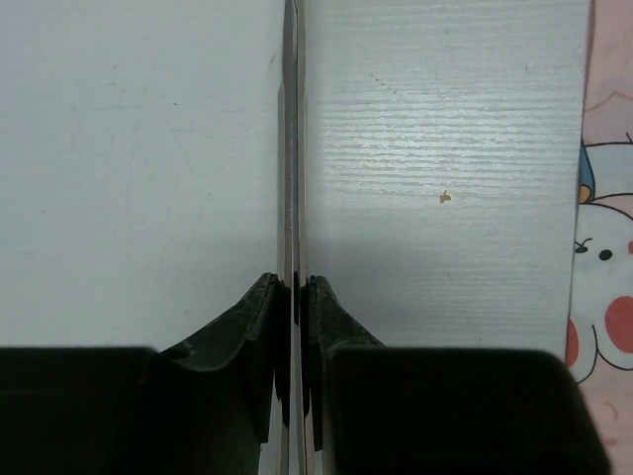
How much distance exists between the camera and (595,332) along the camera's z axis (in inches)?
6.07

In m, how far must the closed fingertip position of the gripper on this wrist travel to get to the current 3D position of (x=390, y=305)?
0.04

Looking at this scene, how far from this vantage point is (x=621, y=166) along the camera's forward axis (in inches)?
5.85

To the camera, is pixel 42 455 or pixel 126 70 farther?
pixel 126 70

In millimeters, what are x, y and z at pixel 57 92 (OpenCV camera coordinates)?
(-120, -71, 183)

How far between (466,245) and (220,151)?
0.11 m

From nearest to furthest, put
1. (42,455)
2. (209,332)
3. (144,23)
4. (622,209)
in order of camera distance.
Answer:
(42,455)
(209,332)
(622,209)
(144,23)

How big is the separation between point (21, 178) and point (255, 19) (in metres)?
0.14

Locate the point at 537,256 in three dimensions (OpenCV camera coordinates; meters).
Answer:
(0.092, 0.006, 0.156)

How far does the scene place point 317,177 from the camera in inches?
6.59

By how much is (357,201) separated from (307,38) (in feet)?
0.24

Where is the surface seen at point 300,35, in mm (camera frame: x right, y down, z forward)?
(-4, -87, 164)

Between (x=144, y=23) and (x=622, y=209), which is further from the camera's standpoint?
(x=144, y=23)

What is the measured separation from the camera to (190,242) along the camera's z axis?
17.9 centimetres

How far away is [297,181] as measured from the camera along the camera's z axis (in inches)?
6.64

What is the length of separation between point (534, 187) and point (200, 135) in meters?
0.14

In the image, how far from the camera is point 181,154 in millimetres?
176

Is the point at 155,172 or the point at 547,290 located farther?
the point at 155,172

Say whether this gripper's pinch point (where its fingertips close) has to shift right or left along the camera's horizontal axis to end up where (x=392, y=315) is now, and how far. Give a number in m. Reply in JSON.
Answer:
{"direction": "right", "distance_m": 0.041}

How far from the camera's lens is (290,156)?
0.17 m

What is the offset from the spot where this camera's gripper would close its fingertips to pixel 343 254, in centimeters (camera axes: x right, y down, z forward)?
(2.0, -1.1, 1.9)

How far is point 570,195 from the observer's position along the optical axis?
0.15 meters

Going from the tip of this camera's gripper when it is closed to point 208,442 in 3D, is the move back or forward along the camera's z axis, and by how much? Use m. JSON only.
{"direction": "back", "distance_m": 0.091}

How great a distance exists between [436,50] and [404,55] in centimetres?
1.3

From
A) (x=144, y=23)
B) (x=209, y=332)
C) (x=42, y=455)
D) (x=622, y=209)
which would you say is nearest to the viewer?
(x=42, y=455)

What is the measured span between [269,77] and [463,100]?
0.08 metres

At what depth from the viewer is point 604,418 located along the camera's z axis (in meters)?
0.16
